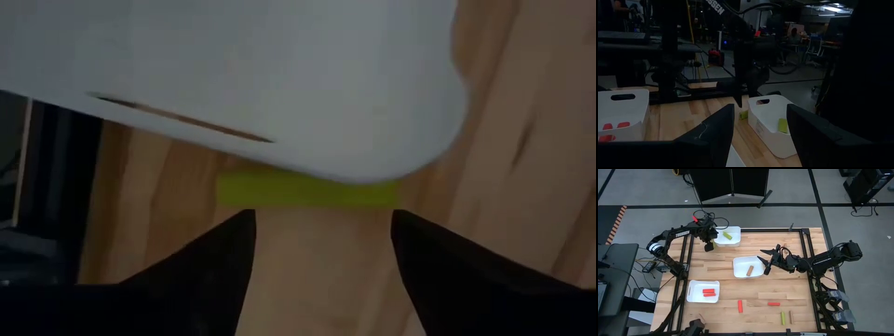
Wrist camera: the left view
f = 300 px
Could you estimate how far the yellow-green block at (307, 190) is from the fingertips of the gripper? Reply in plain English.
The straight-line distance between the gripper tips and the yellow-green block at (307, 190) is 0.031 m.
